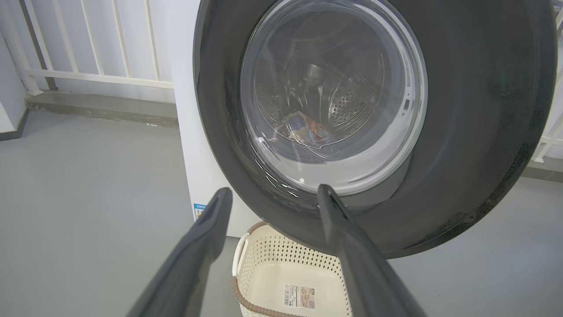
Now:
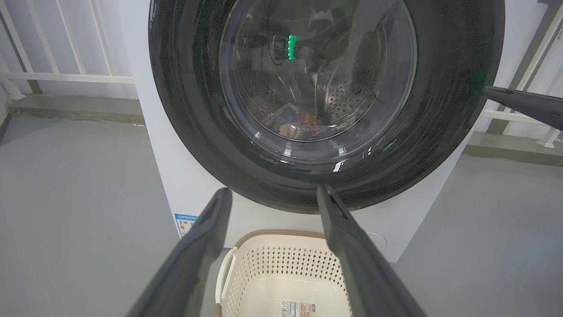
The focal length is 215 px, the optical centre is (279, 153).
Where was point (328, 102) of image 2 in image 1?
[331, 112]
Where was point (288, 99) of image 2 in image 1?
[297, 107]
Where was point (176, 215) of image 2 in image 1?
[194, 205]
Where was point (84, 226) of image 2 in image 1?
[105, 214]
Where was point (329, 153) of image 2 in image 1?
[333, 157]
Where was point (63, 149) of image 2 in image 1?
[81, 144]
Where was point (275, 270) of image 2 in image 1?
[279, 258]
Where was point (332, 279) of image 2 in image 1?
[330, 268]
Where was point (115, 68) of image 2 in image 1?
[132, 70]
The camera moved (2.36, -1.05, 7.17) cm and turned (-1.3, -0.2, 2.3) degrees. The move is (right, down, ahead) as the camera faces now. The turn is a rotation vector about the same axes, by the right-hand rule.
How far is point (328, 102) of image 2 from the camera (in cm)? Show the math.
In image 1: (331, 112)
Lens distortion: small
With the camera's turn undone = (331, 112) rotated by (1.3, 0.2, -2.3) degrees = (330, 105)
Disparity in y = 105 − 102 = 3 px, too small to triangulate
Estimated depth ≈ 35.9 cm
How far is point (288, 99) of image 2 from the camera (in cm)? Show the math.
In image 1: (297, 107)
Lens distortion: small
With the camera's turn undone = (297, 107) rotated by (1.3, 0.2, -2.3) degrees = (296, 101)
Disparity in x = 296 − 288 = 8 px, too small to triangulate
Estimated depth ≈ 36.5 cm
